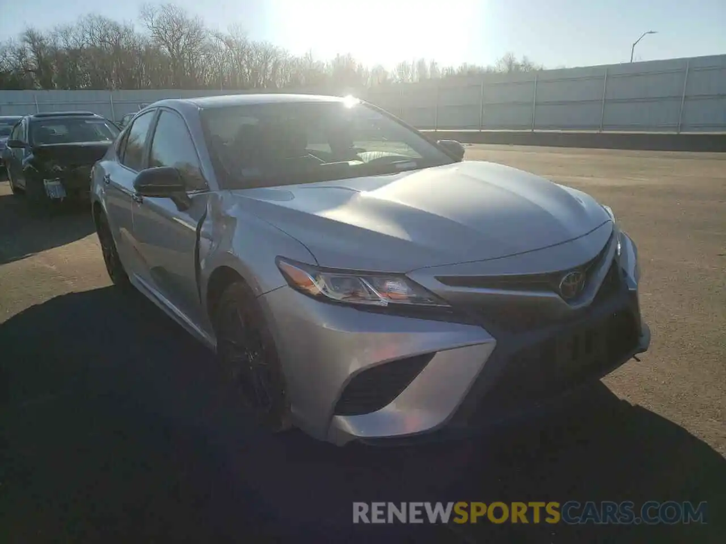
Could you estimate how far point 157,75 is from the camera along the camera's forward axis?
5931 cm

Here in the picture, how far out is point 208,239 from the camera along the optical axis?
2977mm

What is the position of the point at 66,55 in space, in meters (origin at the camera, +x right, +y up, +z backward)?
(-28.13, 20.54, -56.00)

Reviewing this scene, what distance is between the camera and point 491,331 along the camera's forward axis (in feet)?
6.93

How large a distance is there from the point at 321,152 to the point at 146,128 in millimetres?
1547

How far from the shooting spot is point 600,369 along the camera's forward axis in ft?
7.88

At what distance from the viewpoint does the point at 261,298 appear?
8.17 ft

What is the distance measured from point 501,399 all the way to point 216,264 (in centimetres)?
148

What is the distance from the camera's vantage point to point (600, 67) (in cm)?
2488

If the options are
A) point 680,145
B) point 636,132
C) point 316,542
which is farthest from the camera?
point 636,132

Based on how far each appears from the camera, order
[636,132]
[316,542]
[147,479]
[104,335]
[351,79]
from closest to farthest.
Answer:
[316,542] < [147,479] < [104,335] < [636,132] < [351,79]

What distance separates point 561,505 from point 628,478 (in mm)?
342

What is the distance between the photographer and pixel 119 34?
61.2 metres

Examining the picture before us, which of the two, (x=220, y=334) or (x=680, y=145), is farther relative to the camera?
(x=680, y=145)

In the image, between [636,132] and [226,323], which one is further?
[636,132]

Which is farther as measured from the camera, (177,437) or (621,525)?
(177,437)

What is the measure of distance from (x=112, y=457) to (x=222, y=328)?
775mm

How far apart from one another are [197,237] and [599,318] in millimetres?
1994

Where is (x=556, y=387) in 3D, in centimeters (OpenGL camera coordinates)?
(74, -44, -225)

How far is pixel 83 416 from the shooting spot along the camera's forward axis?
318 cm

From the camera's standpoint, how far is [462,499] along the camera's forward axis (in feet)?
7.80

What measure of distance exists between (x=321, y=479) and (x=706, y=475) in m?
1.59

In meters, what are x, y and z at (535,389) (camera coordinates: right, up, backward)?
(0.64, -0.44, -2.20)
